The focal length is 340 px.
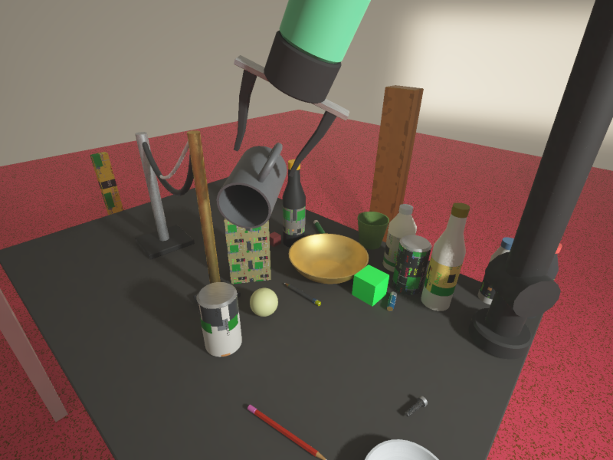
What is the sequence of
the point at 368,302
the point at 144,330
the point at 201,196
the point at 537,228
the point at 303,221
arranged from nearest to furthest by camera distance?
1. the point at 537,228
2. the point at 201,196
3. the point at 144,330
4. the point at 368,302
5. the point at 303,221

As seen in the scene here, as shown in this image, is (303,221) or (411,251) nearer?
(411,251)

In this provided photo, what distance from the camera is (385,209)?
203.1 cm

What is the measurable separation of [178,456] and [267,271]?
39.2 cm

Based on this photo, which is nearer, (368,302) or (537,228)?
(537,228)

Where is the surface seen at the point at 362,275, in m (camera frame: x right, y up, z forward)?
(0.121, -0.098, 0.727)

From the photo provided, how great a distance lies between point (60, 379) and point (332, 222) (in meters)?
1.33

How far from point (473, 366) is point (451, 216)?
26.8cm

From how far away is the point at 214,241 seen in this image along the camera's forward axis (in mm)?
658

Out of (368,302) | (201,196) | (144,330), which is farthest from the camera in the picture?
(368,302)

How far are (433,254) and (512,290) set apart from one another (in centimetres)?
15.9

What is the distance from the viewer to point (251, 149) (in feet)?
1.54

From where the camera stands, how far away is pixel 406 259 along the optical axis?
71.4 centimetres

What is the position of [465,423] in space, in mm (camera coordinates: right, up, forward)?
(238, -290, 507)

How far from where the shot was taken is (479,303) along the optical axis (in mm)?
739

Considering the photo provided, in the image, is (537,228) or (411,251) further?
(411,251)

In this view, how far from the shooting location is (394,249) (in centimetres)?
80.2

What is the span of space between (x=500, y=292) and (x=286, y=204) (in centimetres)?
50.1

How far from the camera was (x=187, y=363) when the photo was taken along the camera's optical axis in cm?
59.0

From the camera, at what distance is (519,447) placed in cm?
121.5

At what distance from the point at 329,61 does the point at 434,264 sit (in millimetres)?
483

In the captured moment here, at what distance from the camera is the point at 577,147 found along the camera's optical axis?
0.44 metres

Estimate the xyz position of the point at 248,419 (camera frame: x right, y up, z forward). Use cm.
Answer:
(-8.6, -28.3, 50.6)
